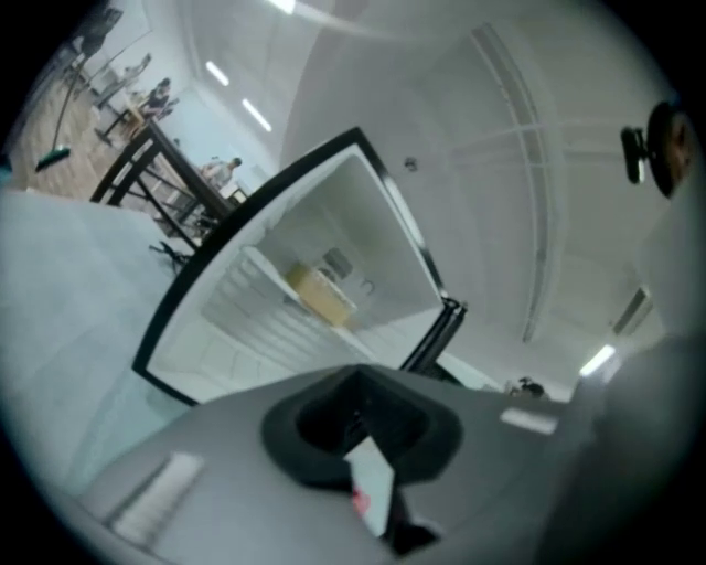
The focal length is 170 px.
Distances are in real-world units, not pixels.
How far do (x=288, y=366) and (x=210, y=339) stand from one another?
225mm

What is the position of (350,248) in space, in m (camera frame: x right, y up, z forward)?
(-0.010, 0.088, 0.431)

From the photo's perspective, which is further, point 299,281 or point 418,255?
point 418,255

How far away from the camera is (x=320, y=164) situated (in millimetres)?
173

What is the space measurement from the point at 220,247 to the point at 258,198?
0.218 feet

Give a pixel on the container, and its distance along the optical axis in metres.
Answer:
(320, 296), 0.246 metres

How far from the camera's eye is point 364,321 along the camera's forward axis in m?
0.48

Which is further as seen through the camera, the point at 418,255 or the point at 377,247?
the point at 377,247

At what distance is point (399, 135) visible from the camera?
181.2 cm

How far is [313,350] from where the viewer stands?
451 millimetres

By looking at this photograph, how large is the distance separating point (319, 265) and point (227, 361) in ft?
0.97

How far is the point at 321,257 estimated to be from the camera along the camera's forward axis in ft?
1.33

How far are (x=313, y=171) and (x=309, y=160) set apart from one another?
14 millimetres

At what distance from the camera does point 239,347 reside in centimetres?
33.8

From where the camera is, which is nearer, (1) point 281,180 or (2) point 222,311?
(1) point 281,180

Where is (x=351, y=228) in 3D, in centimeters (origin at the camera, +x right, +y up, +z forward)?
(-0.6, 11.8, 35.6)

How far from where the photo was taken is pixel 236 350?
0.32m

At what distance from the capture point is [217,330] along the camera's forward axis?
0.31 m
